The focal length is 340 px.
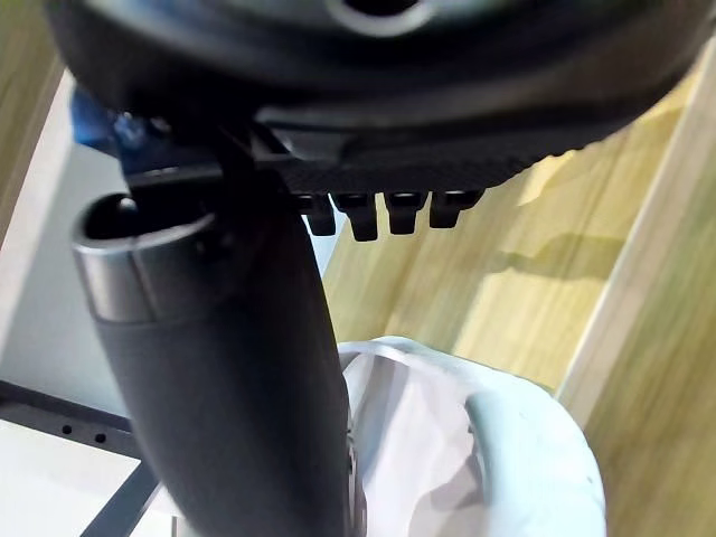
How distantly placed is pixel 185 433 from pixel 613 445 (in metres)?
0.104

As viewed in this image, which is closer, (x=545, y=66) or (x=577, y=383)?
(x=545, y=66)

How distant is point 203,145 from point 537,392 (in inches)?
4.17

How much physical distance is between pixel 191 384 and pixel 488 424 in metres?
0.084

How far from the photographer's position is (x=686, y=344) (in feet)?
0.270

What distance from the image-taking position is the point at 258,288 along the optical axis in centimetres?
5.3

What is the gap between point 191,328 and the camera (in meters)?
0.048

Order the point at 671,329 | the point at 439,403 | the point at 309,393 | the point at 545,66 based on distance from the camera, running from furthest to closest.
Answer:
the point at 439,403 → the point at 671,329 → the point at 309,393 → the point at 545,66

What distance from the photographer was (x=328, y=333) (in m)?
0.070

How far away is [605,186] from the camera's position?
10.4cm

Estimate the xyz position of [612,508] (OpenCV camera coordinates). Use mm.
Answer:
(64, 62, 87)

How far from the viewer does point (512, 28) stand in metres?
0.040

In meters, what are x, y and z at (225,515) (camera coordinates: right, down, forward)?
(-0.026, 0.045, 0.062)

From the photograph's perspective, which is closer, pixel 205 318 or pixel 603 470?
pixel 205 318

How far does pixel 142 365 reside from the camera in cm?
5.0

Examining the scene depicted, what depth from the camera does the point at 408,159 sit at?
5.7 centimetres

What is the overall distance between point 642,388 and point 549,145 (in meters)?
0.074

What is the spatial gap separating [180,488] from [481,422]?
8.0 cm

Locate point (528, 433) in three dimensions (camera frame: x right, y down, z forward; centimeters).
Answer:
(4.5, 4.5, 9.4)

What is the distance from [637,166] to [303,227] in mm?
97

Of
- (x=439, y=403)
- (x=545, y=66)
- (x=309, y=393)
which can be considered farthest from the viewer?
(x=439, y=403)

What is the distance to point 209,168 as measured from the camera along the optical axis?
0.160 ft
